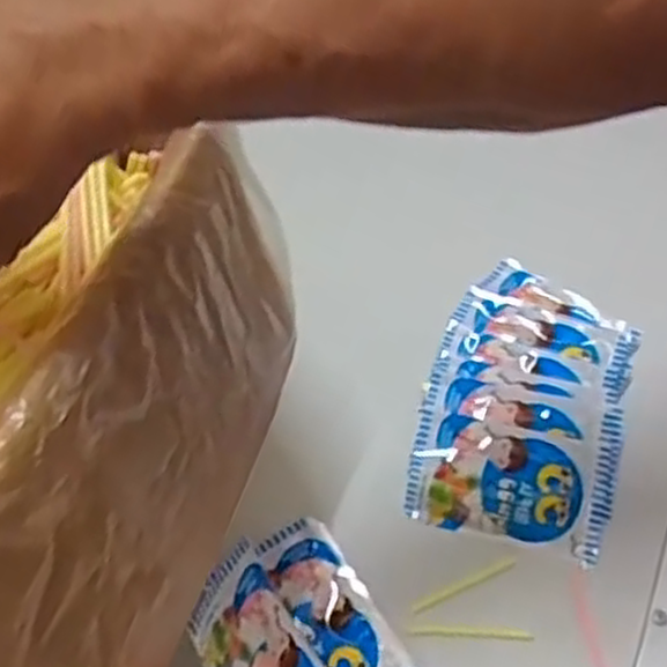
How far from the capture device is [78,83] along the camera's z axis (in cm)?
21.5

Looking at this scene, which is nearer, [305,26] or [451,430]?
[305,26]

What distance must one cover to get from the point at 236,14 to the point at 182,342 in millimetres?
126

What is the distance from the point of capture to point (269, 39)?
231 mm

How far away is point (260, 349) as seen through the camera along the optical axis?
1.241 feet

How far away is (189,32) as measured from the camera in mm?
223

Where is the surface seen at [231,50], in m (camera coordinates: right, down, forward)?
(-0.027, -0.076, 0.228)

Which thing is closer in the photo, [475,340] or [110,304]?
[110,304]

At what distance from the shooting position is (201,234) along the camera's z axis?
1.054ft

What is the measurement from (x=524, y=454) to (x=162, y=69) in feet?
1.106

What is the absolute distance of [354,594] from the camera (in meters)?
0.457

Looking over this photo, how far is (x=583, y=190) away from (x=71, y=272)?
1.189 feet

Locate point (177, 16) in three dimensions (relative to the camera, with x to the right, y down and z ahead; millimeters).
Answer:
(-41, -83, 223)

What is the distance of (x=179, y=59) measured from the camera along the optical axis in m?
0.222

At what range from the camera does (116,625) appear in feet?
0.957

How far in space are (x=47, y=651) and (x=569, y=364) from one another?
36.8 centimetres

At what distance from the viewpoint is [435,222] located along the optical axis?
604 millimetres

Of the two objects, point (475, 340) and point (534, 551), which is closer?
point (534, 551)

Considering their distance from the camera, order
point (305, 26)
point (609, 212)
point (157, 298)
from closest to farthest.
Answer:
point (305, 26) < point (157, 298) < point (609, 212)

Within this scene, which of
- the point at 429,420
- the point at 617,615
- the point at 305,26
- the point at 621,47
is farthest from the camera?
the point at 429,420

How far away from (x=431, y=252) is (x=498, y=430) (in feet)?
0.537

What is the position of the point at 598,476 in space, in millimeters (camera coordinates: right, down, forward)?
(145, 78, 491)

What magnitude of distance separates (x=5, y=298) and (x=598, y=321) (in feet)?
1.289
